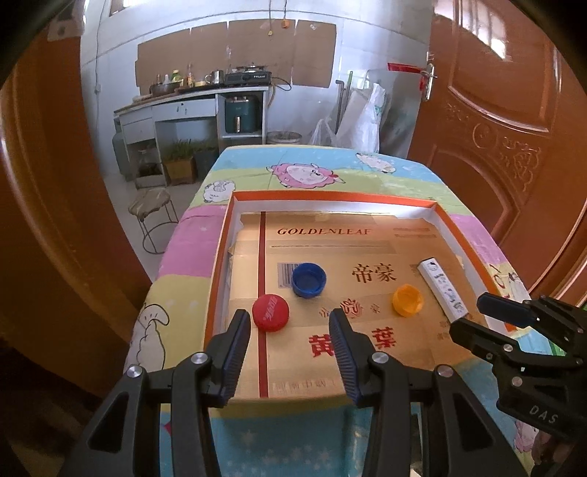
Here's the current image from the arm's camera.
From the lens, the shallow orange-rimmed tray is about 20 cm away.
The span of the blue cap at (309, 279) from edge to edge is 3 cm.
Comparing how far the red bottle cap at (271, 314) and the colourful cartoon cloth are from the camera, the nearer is the red bottle cap.
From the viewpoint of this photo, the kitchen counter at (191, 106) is 117 cm away.
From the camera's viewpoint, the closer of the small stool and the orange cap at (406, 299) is the orange cap.
